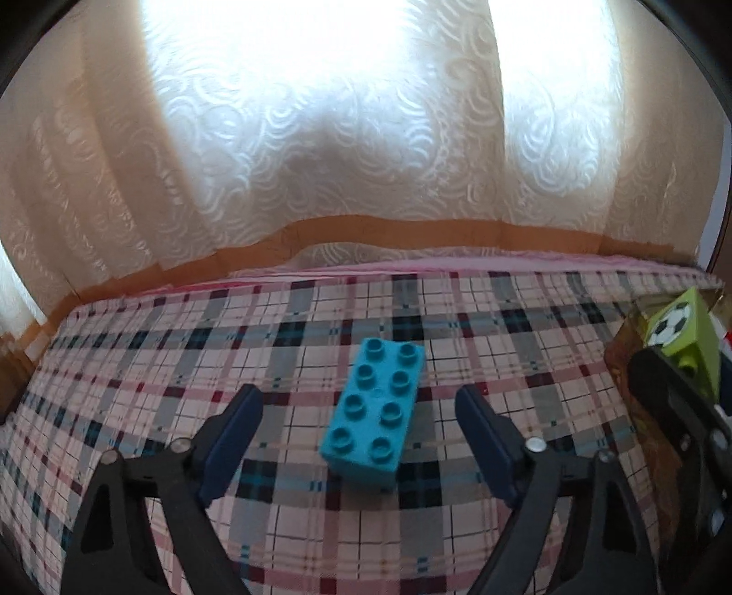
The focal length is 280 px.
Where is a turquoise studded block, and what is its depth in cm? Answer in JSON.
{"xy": [362, 445], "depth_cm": 10.0}
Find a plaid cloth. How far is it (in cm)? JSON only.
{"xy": [131, 375], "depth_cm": 18.1}
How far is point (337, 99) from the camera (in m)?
0.177
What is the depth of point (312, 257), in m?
0.274
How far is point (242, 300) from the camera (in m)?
0.235
